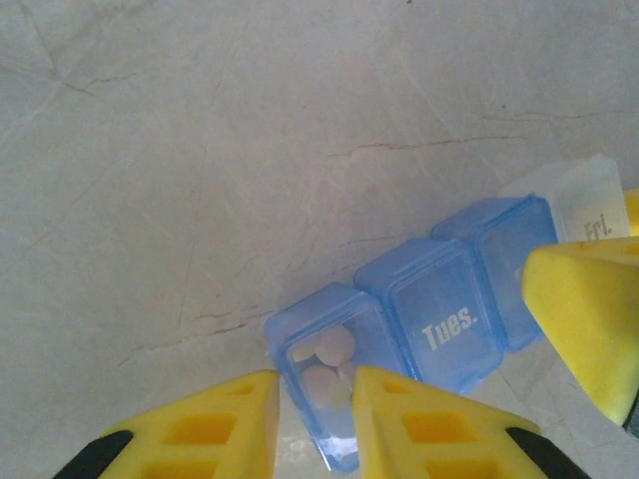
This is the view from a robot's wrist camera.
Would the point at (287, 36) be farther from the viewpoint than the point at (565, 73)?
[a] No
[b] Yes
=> [a] No
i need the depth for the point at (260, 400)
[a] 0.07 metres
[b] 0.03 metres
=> [a] 0.07 metres
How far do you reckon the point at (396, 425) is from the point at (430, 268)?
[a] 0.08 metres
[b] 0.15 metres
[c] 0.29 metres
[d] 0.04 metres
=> [d] 0.04 metres
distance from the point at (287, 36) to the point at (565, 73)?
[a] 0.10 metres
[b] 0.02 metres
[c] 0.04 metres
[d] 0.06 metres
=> [a] 0.10 metres
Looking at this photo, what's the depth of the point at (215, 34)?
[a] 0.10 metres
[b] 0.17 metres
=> [a] 0.10 metres
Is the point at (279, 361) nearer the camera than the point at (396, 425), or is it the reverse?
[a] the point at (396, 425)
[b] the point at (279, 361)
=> [a] the point at (396, 425)
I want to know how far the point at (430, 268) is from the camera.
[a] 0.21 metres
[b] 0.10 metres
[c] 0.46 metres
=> [b] 0.10 metres
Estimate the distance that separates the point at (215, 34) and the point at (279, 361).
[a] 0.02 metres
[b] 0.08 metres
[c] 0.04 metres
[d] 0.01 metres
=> [b] 0.08 metres
